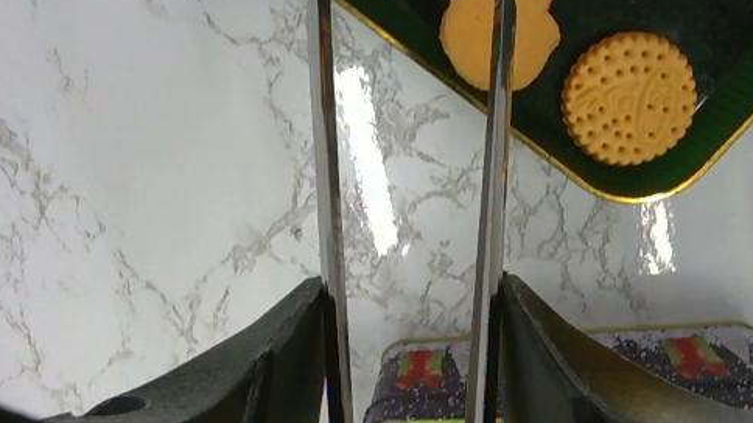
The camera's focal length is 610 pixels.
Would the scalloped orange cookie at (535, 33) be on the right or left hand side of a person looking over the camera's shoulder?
right

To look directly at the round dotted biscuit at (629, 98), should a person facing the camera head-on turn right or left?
left

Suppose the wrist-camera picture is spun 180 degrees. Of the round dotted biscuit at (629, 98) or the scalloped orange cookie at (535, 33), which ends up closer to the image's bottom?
the scalloped orange cookie

